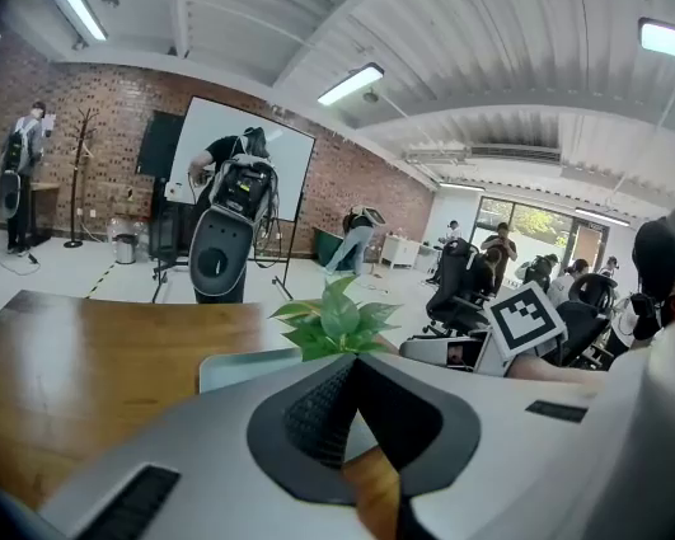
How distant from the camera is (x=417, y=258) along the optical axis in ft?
16.494

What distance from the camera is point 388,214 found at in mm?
4579

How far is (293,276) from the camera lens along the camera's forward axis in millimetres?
2830

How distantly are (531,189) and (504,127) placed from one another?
8.571ft

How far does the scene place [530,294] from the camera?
0.144 m

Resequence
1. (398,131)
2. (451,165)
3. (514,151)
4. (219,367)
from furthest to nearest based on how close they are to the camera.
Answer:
(451,165), (398,131), (514,151), (219,367)

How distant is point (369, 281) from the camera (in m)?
3.353

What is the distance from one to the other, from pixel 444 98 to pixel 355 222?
7.680ft

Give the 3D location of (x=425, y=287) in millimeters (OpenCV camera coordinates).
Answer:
(1779, 385, 3667)

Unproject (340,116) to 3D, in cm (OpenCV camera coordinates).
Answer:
(-1.2, -292.8, 301.7)

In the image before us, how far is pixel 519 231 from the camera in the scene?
355.4 cm

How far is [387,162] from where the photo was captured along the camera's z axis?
4.004 m

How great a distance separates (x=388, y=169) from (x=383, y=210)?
1.002 metres

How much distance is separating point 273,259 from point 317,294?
1269 millimetres

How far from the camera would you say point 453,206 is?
466.1cm

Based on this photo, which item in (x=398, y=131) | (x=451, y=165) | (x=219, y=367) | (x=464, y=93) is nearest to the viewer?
(x=219, y=367)

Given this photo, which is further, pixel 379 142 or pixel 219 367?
pixel 379 142

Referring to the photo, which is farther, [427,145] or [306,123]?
[427,145]

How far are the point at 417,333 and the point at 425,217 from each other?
183.27 inches

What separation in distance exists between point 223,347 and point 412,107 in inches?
136.34

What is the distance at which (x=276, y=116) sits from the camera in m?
2.495

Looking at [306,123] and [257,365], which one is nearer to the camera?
[257,365]

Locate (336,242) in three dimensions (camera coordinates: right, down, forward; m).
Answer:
(-0.026, -0.481, 3.269)
